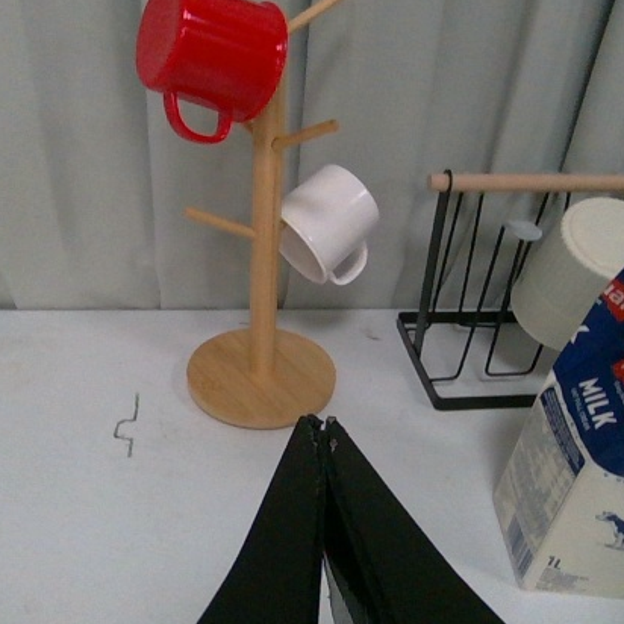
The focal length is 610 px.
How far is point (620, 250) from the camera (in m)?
0.413
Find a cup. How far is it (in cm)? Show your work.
Pixel: (212, 46)
Edges: (137, 41), (276, 85)
Size in pixels = sqrt((276 - 137)**2 + (85 - 41)**2) = 146 px
True size ~ 8.8 cm
Distance from the camera = focal length * true size / size in pixels = 610 * 8.8 / 146 = 36.8 cm
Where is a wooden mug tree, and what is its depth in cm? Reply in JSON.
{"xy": [259, 376], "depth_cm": 51.0}
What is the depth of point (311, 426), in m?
0.094
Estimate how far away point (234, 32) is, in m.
0.342
